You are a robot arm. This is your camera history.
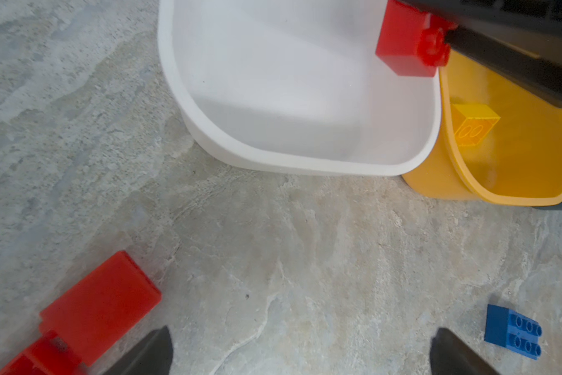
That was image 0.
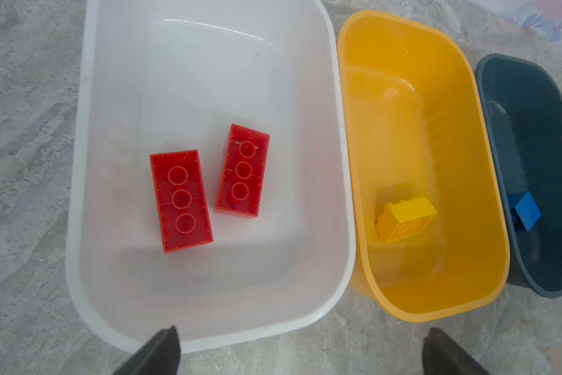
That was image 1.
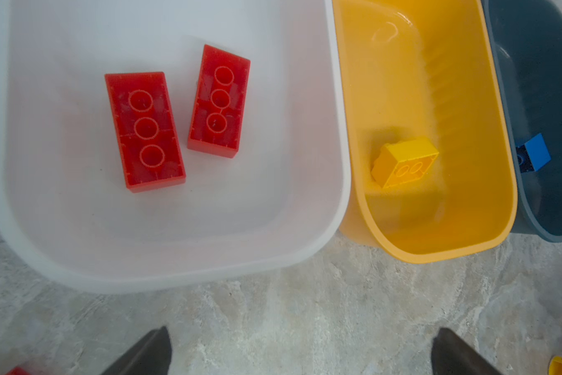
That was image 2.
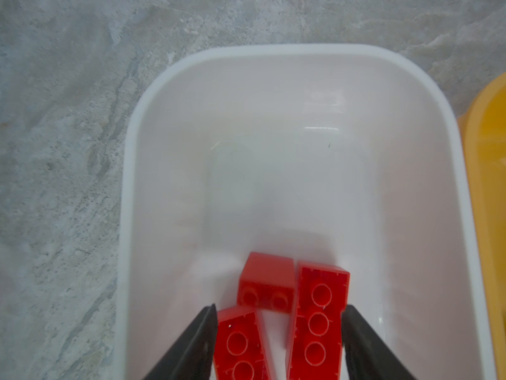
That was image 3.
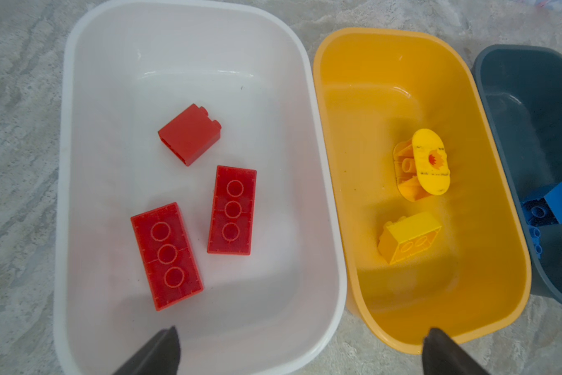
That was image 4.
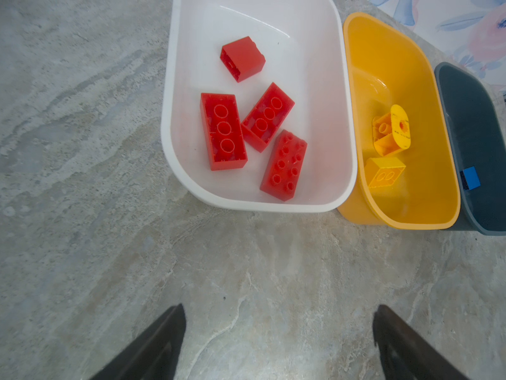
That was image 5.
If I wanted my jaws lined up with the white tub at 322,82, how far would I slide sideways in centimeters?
Right 5.4 centimetres.
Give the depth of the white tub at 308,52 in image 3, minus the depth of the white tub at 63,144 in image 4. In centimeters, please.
-5.1 centimetres.
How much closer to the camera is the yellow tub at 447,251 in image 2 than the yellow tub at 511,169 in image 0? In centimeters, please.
8.9 centimetres.
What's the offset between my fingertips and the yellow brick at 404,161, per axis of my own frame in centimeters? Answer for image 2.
Right 8.7 centimetres, up 0.2 centimetres, forward 14.7 centimetres.
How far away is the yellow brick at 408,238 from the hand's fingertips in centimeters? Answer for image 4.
17.0 centimetres.
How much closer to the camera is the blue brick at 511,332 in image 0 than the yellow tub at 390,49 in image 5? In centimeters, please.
4.9 centimetres.
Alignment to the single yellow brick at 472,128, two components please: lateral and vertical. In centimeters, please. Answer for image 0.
Right 15.7 centimetres, up 1.7 centimetres.
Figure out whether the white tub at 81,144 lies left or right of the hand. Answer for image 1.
Left.
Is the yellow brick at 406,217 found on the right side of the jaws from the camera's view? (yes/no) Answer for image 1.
Yes.
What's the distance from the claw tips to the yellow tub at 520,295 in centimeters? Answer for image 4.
21.9 centimetres.
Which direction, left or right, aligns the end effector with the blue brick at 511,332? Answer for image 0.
Right.
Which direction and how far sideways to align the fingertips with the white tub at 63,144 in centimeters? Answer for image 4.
Left 13.5 centimetres.
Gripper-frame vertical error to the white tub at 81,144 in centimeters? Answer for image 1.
Up 4.0 centimetres.
